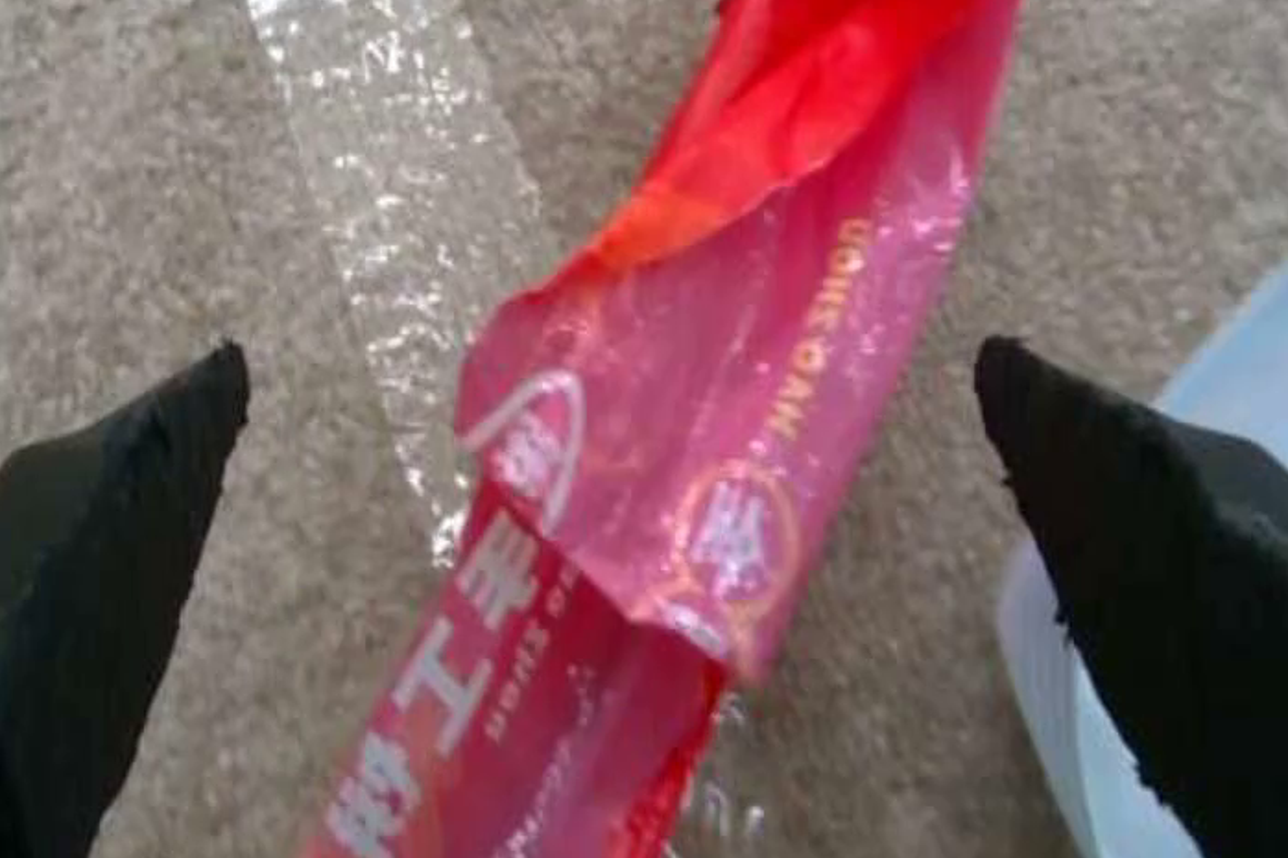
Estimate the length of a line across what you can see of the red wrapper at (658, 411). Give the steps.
Physical size ≈ 5.1 cm
Opposite edges: (484, 333), (842, 495)
Apparent size = √((842 − 484)² + (495 − 333)²) = 393 px
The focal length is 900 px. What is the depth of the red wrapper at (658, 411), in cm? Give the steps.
Depth = focal length × physical size ÷ apparent size = 900 × 5.1 ÷ 393 = 11.7 cm
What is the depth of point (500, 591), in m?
0.131
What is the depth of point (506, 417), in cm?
11.5
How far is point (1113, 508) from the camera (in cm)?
9.7
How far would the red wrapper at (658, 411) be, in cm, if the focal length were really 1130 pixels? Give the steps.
Depth = focal length × physical size ÷ apparent size = 1130 × 5.1 ÷ 393 = 14.7 cm
